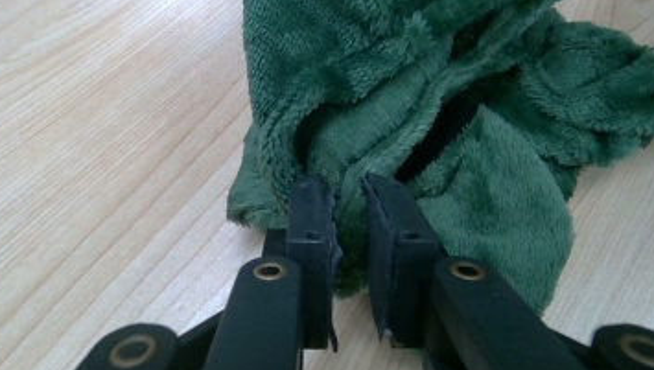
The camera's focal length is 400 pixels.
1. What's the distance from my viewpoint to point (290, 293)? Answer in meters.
0.064
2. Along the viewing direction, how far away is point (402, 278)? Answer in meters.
0.075
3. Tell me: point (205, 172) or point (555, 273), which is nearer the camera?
point (555, 273)
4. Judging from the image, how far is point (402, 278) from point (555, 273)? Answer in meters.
0.076
